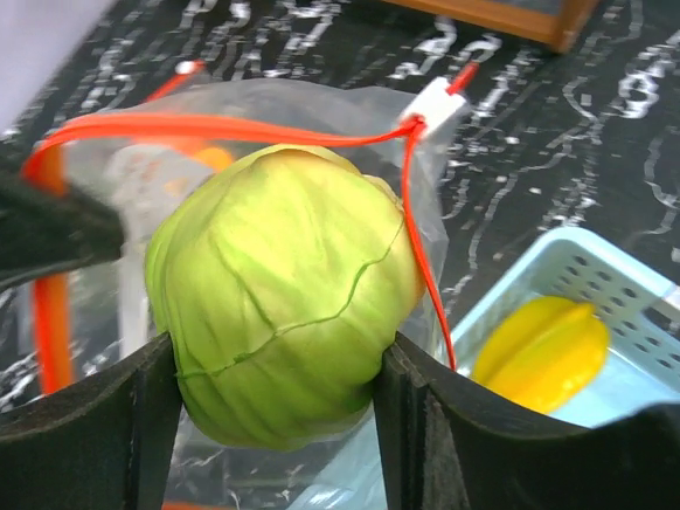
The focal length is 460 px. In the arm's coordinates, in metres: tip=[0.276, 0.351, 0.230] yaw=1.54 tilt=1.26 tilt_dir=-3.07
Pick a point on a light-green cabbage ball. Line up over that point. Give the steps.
Light-green cabbage ball: at (284, 281)
Going straight down, the gripper lands at: (282, 336)
Offset right in the image ≈ 0.014 m
Offset up in the image ≈ 0.003 m
Image right, in the arm's axes = (cos(yaw), sin(yaw)) = (cos(1.54), sin(1.54)) = (0.031, 1.000)
Image up, in the arm's axes = (-sin(yaw), cos(yaw)) = (-1.000, 0.031)
Move = offset right × image right + offset up × image up = 0.014 × (0.031, 1.000) + 0.003 × (-1.000, 0.031) = (-0.003, 0.014) m
Goal = tip + move = (0.276, 0.351) + (-0.003, 0.014) = (0.273, 0.365) m
Distance to move = √((-0.003)² + 0.014²) = 0.014 m
Already lined up (within 0.02 m)? 0.014 < 0.02, so yes
